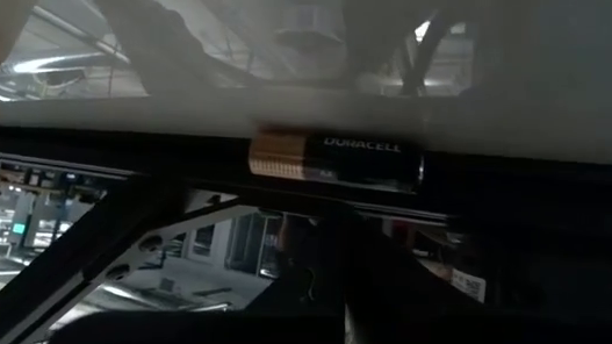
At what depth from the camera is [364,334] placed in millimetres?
83

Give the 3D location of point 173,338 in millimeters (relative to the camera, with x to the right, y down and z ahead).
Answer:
(-13, 16, 36)

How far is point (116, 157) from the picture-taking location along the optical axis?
189 millimetres

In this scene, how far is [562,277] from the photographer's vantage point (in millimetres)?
91

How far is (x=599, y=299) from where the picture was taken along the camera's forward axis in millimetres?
88

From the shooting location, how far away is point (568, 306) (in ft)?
0.29

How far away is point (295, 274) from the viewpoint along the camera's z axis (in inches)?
2.71

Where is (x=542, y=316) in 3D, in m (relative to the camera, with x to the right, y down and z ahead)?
(0.022, 0.013, 0.035)

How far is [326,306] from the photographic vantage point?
58 millimetres

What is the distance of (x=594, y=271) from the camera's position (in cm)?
9.0

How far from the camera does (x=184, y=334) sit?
0.04 m
